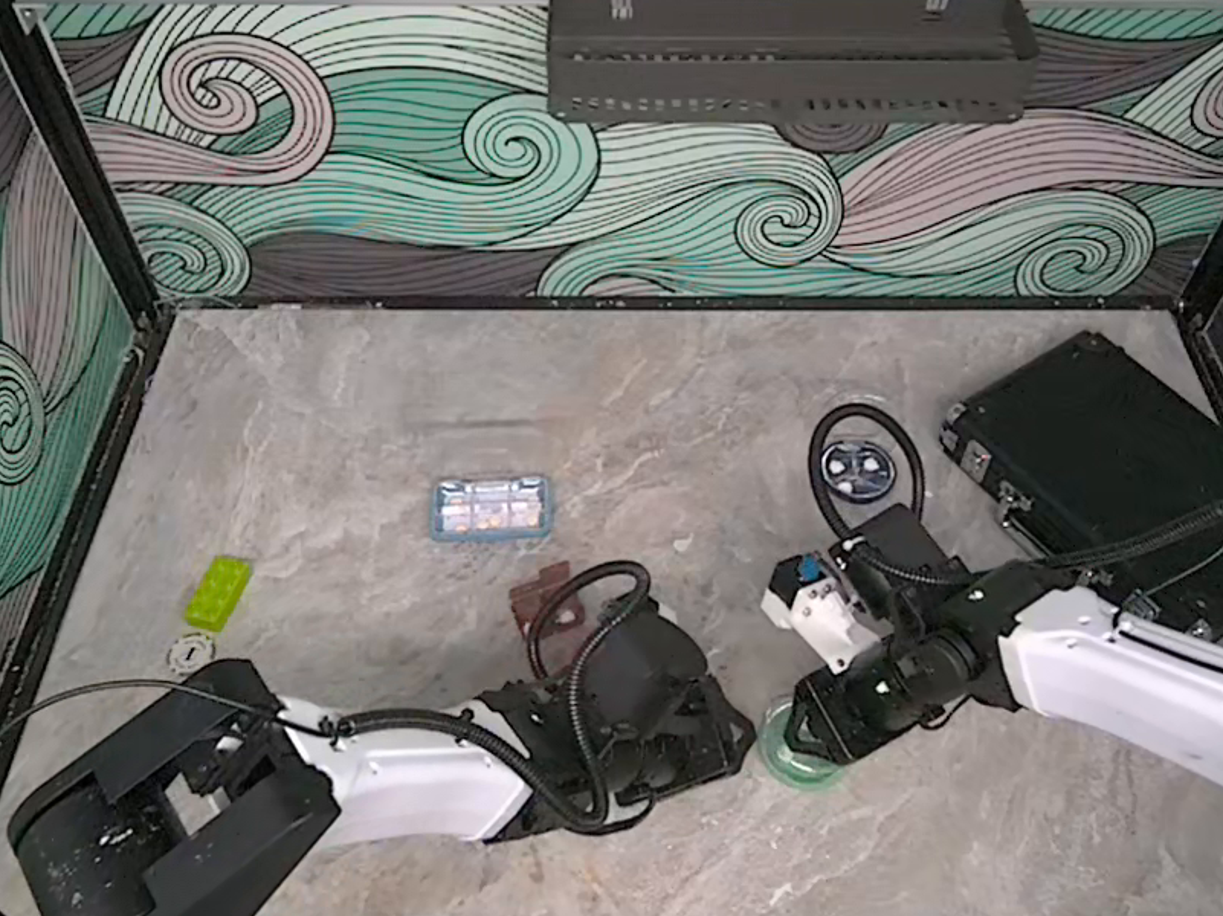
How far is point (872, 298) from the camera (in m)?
1.268
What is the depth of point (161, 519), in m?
1.057
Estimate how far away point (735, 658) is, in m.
0.977
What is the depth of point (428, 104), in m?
1.099
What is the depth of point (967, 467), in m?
1.074
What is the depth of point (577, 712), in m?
0.697
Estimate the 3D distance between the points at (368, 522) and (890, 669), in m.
0.522
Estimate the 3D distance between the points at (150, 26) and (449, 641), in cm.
62.8
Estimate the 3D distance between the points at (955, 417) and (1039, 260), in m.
0.293
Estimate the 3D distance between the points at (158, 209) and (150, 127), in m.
0.109
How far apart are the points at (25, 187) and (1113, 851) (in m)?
1.108
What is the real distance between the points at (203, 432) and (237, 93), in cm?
33.9
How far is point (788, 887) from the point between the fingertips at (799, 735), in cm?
11.1
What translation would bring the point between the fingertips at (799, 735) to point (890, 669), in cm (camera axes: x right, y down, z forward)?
4.5, -8.0, -11.3
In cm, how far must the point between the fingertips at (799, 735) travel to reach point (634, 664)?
25.2
